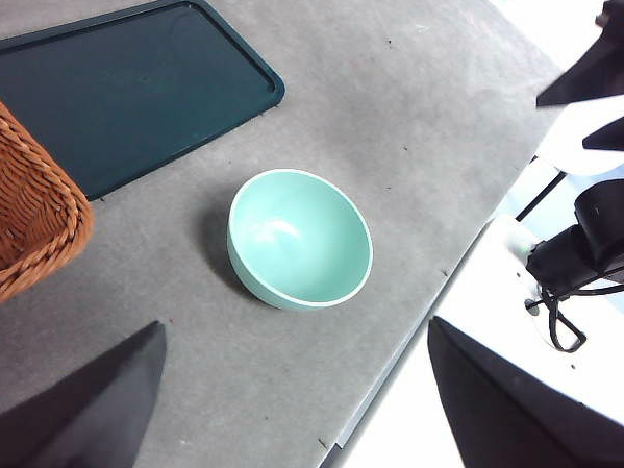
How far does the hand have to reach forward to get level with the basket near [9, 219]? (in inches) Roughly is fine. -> Around 8 inches
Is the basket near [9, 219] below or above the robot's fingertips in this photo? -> Above
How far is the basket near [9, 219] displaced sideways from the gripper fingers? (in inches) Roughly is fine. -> 8 inches left
